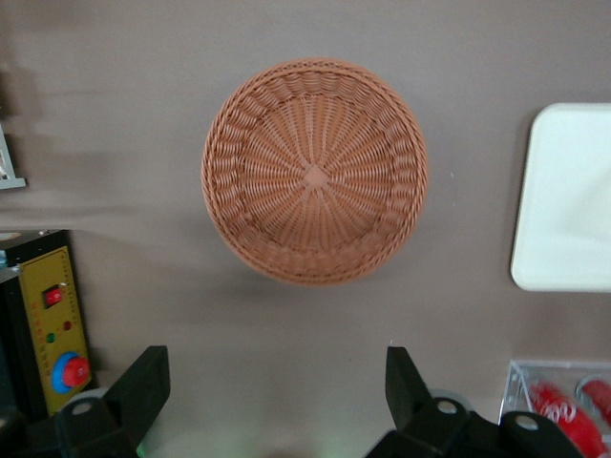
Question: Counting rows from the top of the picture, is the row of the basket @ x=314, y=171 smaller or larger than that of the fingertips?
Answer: smaller

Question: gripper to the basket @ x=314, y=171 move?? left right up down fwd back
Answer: right: 1 inch, up: 3 inches, forward: 15 inches

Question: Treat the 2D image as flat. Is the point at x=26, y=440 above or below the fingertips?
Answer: below

